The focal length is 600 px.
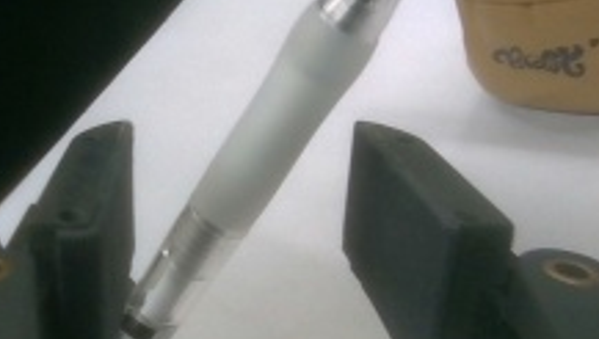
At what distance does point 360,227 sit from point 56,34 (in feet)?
3.795

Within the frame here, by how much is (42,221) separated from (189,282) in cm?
4.4

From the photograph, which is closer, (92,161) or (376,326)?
(92,161)

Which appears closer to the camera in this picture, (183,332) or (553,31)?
(553,31)

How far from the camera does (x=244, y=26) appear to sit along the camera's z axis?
464 mm

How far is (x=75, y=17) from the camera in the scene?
44.69 inches

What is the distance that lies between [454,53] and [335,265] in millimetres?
128

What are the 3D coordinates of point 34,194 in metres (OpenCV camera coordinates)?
(-0.211, 0.021, 0.453)

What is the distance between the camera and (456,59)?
12.26 inches

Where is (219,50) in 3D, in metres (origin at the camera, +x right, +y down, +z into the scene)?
(-0.063, -0.092, 0.460)

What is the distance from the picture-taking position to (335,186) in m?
0.293

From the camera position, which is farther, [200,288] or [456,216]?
[200,288]

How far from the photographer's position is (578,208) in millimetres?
226

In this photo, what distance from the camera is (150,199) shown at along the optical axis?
1.204ft

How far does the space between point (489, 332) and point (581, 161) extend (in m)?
0.179

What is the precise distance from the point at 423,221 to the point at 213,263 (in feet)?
0.141

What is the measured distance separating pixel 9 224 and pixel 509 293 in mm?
443

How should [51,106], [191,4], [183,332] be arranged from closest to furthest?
[183,332], [191,4], [51,106]

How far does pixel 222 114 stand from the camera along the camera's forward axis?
391mm

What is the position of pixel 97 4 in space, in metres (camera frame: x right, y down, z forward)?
(-0.411, -0.339, 1.162)

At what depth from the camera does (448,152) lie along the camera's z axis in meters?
0.272

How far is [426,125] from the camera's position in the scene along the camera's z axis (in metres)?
0.290

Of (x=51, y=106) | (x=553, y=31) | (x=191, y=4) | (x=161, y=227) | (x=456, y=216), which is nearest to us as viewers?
(x=456, y=216)
